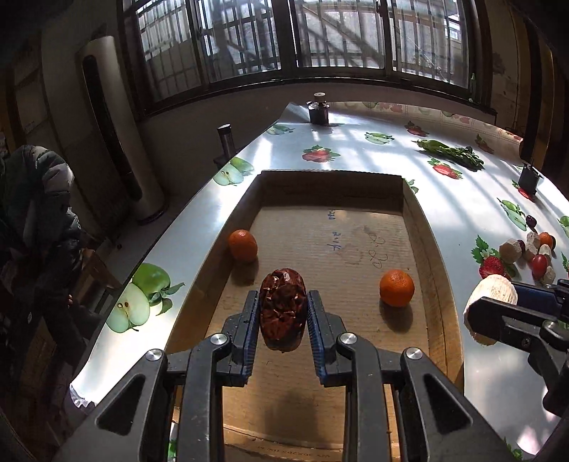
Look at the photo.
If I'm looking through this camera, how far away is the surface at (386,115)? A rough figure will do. 0.55 metres.
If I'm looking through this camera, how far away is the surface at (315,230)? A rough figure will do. 0.25 metres.
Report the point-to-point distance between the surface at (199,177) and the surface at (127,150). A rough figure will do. 0.67 metres.
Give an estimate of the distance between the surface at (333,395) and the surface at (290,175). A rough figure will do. 0.26 metres.
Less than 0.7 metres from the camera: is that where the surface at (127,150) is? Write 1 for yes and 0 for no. 0
